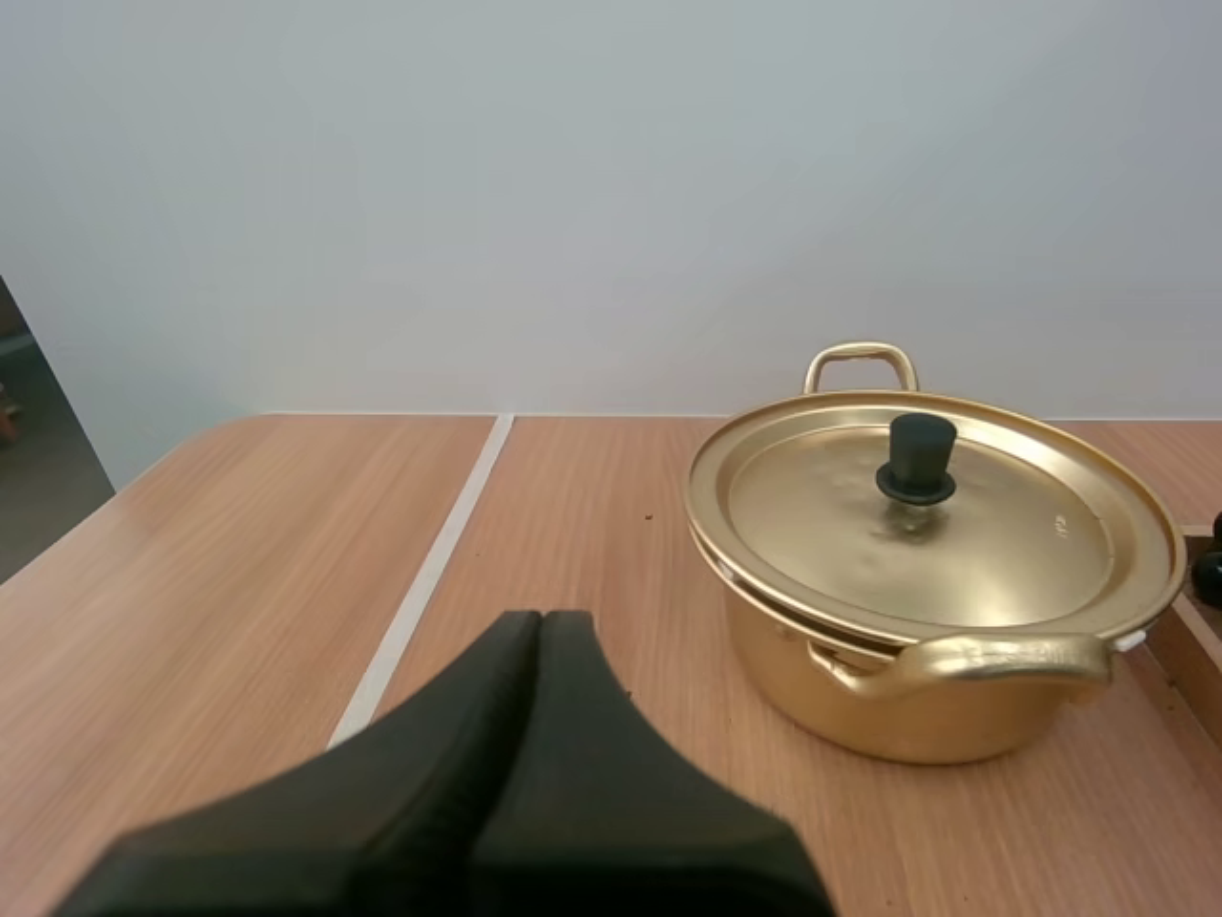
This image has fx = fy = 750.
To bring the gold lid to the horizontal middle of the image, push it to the left.
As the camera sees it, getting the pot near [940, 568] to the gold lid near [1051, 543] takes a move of 1.7 inches to the right, 0.3 inches up and 0.4 inches forward.
